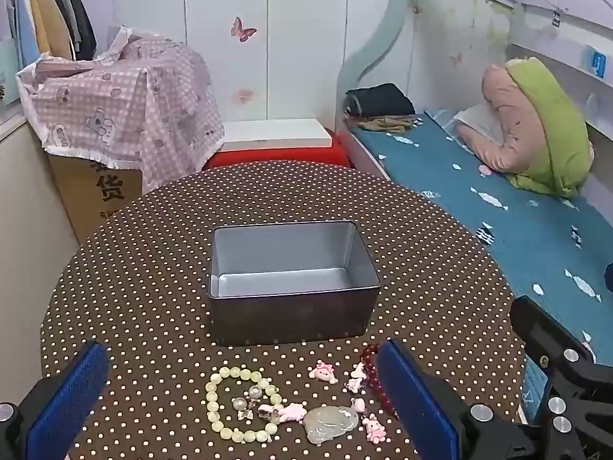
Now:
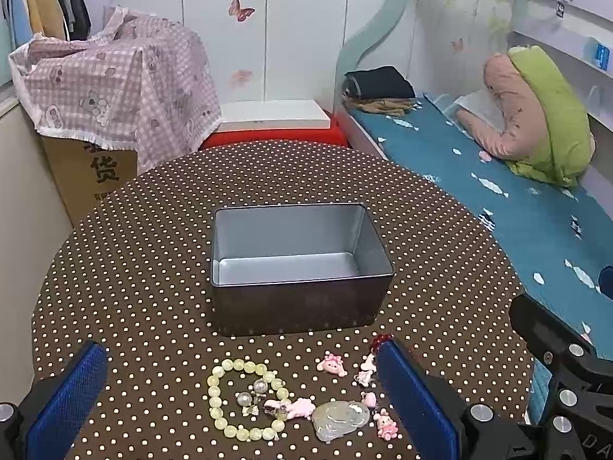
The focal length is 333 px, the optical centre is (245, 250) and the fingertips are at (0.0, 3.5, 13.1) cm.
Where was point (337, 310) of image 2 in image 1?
[329, 321]
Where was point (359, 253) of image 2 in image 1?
[351, 268]
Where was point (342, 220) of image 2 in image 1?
[335, 237]
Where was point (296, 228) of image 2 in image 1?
[291, 245]
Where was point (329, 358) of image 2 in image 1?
[321, 366]
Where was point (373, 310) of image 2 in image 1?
[364, 321]
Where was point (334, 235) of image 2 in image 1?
[328, 251]
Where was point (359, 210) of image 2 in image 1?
[350, 228]
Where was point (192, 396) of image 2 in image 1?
[191, 401]
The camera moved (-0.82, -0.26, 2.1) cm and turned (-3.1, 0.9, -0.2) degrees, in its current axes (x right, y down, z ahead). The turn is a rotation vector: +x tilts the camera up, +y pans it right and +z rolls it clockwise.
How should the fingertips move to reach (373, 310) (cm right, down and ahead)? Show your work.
Same point in image 1: (364, 321)
Lens distortion: too large to triangulate
Depth by eye: about 27.2 cm
Right of the camera: about 11.2 cm
Down from the camera: about 5.3 cm
From the fingertips = (right, down, depth) - fingertips = (11.2, 5.3, 27.2) - (0.0, 3.5, 13.1) = (11.2, 1.8, 14.1) cm
Would the fingertips close on that exact spot? no
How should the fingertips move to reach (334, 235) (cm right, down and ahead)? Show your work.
Same point in image 1: (328, 251)
Lens distortion: too large to triangulate
Depth by eye: about 33.4 cm
Right of the camera: about 9.2 cm
Down from the camera: about -1.5 cm
From the fingertips = (right, down, depth) - fingertips = (9.2, -1.5, 33.4) - (0.0, 3.5, 13.1) = (9.2, -5.0, 20.3) cm
Would the fingertips close on that exact spot? no
